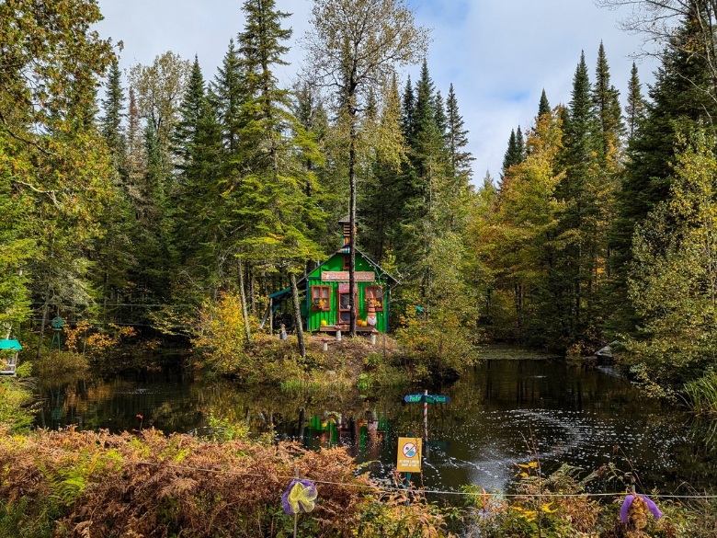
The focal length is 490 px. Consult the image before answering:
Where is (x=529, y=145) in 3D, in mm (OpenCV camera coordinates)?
(15331, -11075, 44125)

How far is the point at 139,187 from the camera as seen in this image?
34656 millimetres

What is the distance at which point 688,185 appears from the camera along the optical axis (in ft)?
55.6

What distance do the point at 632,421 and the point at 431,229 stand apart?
16.4 metres

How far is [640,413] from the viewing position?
51.9 feet

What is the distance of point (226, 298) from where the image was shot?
25.2 meters

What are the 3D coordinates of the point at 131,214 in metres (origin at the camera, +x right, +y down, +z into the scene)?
(-15.55, -3.72, 33.69)

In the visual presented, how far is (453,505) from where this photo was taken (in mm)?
8414

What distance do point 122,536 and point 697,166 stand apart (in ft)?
58.0

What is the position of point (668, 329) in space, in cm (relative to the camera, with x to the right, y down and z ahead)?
(964, 189, 1525)

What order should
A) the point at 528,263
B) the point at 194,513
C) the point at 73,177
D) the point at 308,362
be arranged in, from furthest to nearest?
the point at 528,263
the point at 308,362
the point at 73,177
the point at 194,513

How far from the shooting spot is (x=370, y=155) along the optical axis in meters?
23.4

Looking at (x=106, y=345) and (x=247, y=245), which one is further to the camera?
(x=106, y=345)

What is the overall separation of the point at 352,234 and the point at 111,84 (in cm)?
2820

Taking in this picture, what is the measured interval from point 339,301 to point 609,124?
108 ft

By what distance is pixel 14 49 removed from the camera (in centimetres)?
882

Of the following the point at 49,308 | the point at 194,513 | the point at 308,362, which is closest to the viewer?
the point at 194,513

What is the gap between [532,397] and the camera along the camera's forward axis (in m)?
18.6

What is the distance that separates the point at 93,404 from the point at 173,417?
14.1ft

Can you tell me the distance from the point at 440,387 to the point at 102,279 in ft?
75.3

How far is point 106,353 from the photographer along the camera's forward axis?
30797 mm

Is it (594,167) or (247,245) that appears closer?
(247,245)
